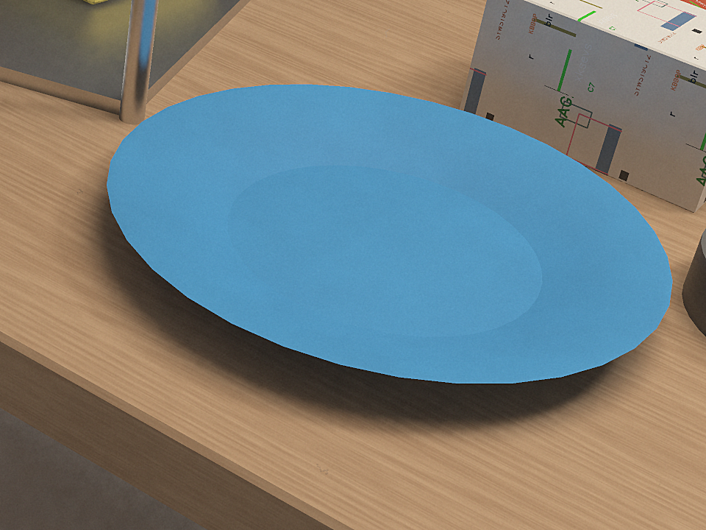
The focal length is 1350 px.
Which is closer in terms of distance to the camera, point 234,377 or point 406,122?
point 234,377

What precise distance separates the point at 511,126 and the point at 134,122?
0.178 metres

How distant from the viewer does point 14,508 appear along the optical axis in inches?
54.29

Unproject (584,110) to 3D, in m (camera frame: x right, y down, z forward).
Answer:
(0.104, -0.070, 0.609)

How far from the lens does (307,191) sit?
54.0 centimetres

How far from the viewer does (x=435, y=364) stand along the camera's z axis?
0.434 meters

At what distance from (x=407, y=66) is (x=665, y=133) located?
14.7cm

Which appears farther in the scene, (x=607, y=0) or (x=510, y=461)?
(x=607, y=0)

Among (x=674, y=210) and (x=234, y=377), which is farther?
(x=674, y=210)

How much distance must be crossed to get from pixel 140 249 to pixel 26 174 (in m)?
0.090

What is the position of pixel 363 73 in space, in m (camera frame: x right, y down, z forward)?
(0.005, -0.094, 0.663)

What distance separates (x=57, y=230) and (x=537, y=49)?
0.242 metres

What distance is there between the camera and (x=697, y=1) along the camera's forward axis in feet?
2.708

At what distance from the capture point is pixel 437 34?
0.727 metres

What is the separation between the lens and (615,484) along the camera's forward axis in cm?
42.3

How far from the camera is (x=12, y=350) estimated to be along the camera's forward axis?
428 millimetres

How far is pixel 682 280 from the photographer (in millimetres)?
545
